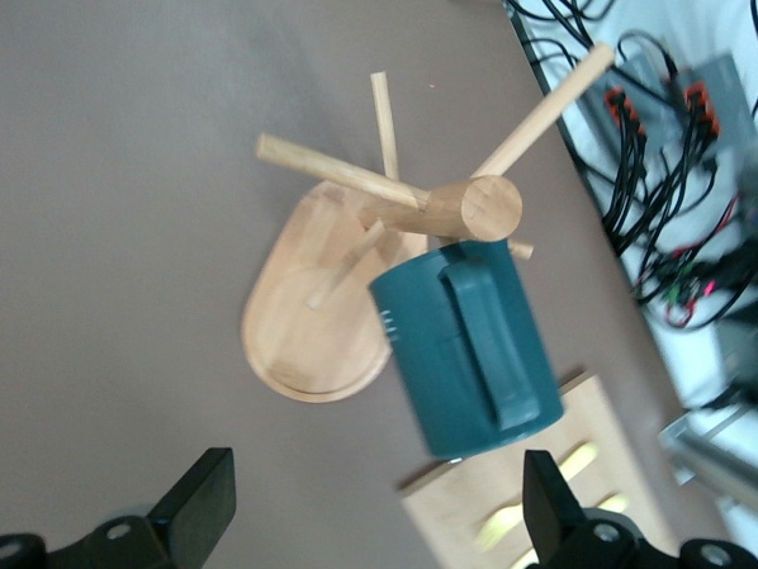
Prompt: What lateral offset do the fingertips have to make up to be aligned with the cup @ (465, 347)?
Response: Right 0.035m.

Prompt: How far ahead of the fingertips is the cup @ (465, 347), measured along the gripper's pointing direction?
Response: 0.061m.

